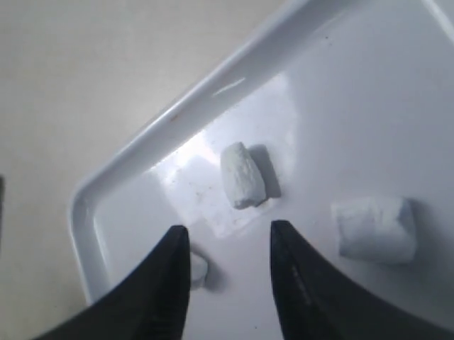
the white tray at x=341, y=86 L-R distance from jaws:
right by 0.045 m
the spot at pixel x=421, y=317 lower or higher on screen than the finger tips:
lower
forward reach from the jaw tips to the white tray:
0.039 m
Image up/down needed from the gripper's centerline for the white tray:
up
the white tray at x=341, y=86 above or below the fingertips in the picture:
above
